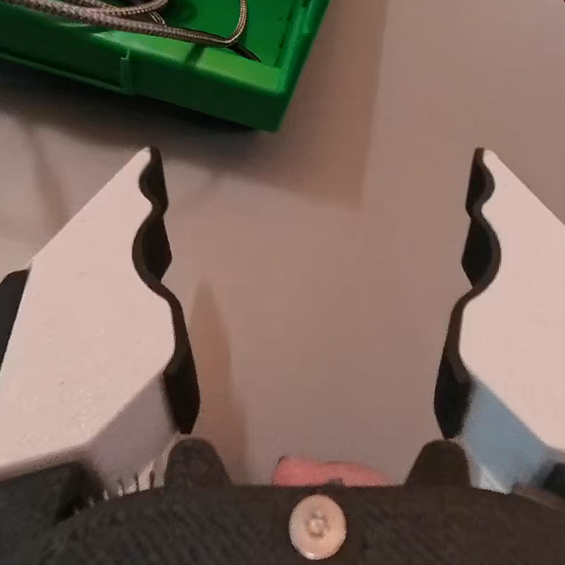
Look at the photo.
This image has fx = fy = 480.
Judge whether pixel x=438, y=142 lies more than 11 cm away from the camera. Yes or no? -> yes
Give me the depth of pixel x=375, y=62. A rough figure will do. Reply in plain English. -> It's about 27 cm away.
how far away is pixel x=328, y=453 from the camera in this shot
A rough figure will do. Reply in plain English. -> Its depth is about 20 cm.
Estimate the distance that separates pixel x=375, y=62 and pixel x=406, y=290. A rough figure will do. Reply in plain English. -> The distance is about 14 cm.
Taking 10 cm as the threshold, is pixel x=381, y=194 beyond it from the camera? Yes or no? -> yes
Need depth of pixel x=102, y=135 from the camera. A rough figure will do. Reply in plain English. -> About 22 cm.
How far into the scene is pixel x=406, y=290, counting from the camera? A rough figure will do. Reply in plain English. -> 22 cm, roughly.
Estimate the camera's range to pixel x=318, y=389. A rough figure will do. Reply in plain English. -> Approximately 20 cm.
